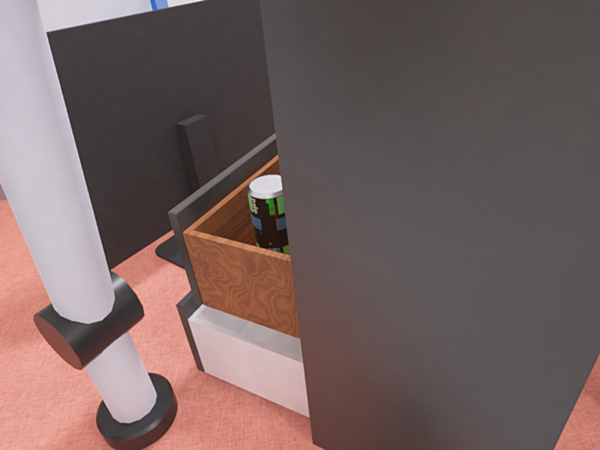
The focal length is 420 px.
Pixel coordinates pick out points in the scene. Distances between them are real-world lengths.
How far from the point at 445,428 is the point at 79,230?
0.38 m

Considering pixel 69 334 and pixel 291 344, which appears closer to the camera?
pixel 69 334

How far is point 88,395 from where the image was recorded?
0.63 metres

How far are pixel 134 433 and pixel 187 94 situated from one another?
0.56 metres

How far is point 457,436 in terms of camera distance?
0.40 metres

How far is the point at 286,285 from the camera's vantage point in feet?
1.42

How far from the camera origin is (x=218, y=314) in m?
0.62

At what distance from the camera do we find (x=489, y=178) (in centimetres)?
25.2

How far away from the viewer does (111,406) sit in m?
0.53

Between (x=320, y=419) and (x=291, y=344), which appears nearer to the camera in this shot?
(x=320, y=419)

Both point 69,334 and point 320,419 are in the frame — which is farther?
point 320,419

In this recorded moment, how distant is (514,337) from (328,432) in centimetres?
28.8

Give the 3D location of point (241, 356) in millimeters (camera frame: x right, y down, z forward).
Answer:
(-78, 174, 555)

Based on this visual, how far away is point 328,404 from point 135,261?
1.929 feet

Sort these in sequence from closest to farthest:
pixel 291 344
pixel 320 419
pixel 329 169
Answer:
pixel 329 169, pixel 320 419, pixel 291 344

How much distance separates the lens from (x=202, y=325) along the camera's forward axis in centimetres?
55.9

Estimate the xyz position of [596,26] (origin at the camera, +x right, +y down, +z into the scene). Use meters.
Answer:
(0.135, -0.090, 0.192)

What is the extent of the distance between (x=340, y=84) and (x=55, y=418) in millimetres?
624

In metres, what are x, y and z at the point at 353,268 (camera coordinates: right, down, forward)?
(0.044, 0.035, 0.343)

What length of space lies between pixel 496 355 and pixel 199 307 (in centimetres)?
39.4

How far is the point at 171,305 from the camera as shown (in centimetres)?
77.7

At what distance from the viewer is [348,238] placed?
1.078 ft

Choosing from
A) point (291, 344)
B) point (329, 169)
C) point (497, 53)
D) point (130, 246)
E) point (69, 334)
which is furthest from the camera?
point (130, 246)
